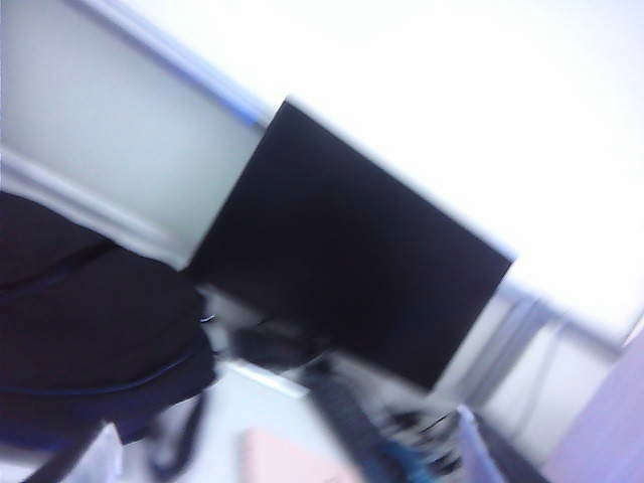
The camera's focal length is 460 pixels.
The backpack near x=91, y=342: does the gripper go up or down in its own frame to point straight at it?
Down.

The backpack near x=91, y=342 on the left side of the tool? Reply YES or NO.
YES.

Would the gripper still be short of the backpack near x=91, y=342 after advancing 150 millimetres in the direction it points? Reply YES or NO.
YES.

